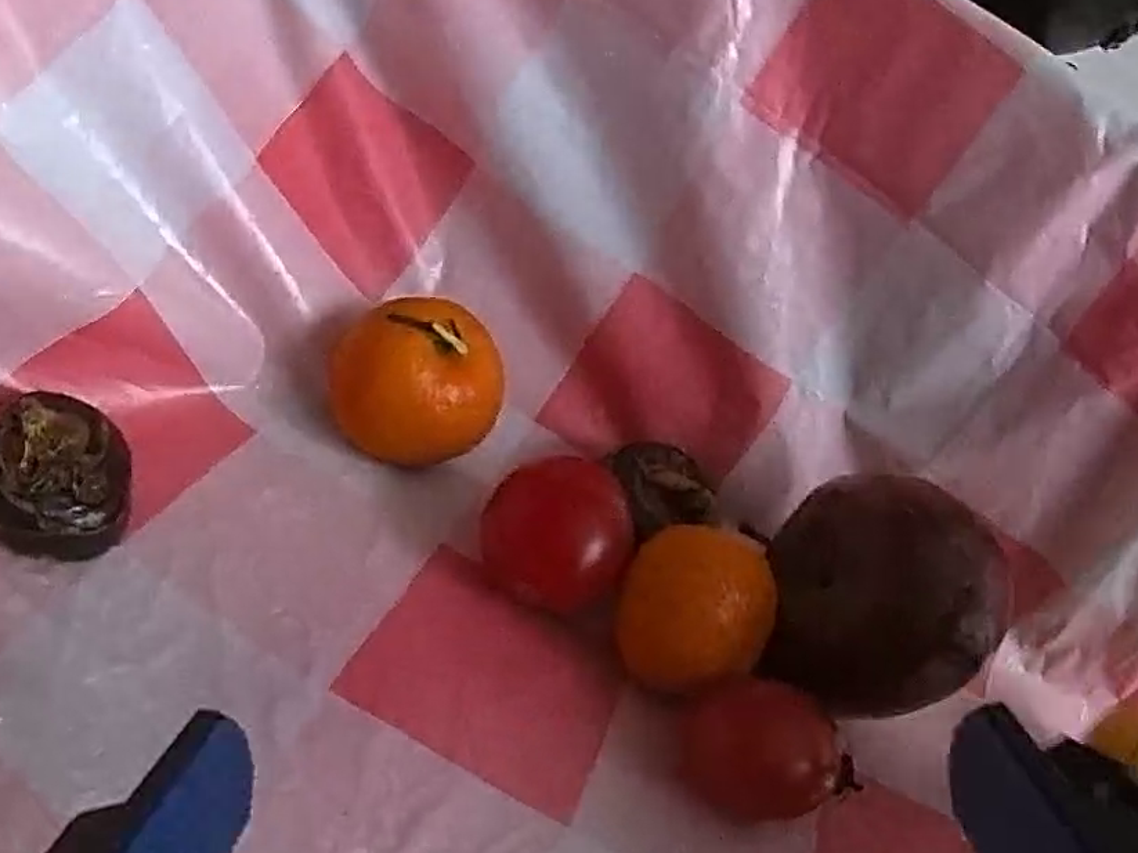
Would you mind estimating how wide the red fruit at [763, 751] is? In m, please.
Just about 0.036m.

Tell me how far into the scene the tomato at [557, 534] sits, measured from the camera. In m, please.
Its depth is about 0.193m.

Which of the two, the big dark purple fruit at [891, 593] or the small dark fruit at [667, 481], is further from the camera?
The small dark fruit is more distant.

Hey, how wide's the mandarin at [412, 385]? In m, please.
Approximately 0.046m.

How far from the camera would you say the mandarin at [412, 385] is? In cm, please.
The mandarin at [412, 385] sits about 20.3cm away.

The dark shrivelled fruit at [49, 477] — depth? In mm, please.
147mm from the camera.

